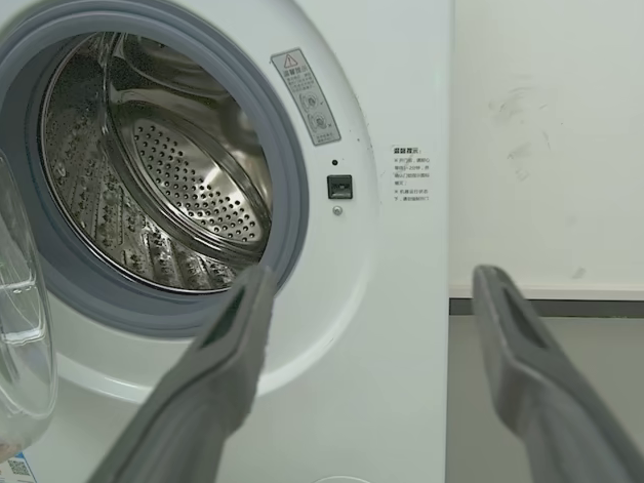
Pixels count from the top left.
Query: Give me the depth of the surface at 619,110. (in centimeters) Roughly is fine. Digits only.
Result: 90
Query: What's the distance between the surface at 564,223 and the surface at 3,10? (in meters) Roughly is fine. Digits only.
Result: 0.95
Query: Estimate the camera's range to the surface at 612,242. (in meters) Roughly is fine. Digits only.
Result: 0.99
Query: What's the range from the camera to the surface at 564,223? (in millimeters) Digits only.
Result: 997
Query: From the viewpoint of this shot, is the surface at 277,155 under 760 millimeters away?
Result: Yes.
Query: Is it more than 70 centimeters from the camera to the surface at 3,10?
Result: No.
